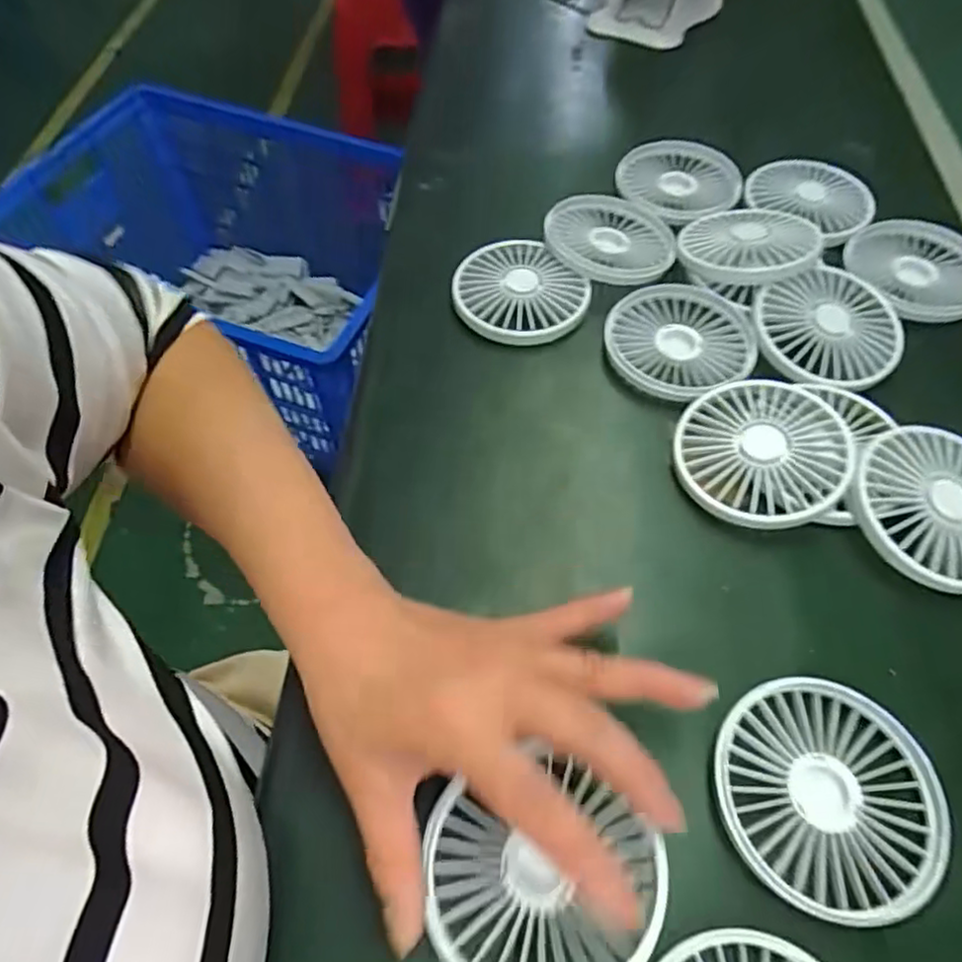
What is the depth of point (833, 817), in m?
0.265
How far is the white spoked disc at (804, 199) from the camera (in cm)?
49.4
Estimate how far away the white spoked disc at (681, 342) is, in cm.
41.4
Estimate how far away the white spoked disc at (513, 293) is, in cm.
43.4
